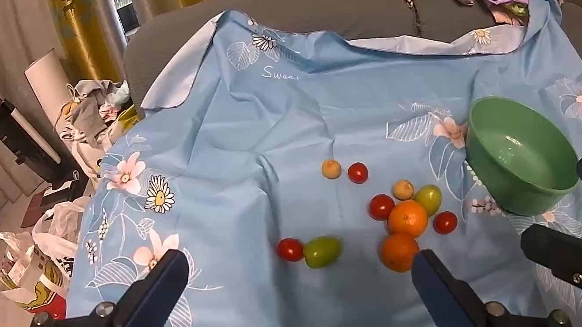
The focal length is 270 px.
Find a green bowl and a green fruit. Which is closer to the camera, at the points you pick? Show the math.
Green bowl: at (519, 155), depth ≈ 35.2 cm
Green fruit: at (320, 252), depth ≈ 27.0 cm
Compare the depths: 27.0 < 35.2
Closer: green fruit
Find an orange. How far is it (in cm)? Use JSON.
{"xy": [407, 218], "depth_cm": 27.6}
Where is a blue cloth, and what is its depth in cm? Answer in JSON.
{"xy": [218, 175], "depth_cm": 37.2}
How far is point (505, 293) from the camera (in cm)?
20.2
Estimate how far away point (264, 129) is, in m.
0.46
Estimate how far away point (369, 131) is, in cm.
39.2
